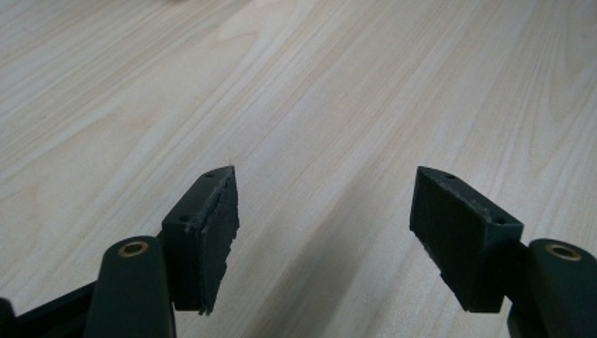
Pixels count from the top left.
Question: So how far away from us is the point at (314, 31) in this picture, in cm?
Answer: 18.1 centimetres

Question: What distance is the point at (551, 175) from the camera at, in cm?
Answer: 15.2 centimetres

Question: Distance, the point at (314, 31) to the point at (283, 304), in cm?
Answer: 15.0 centimetres

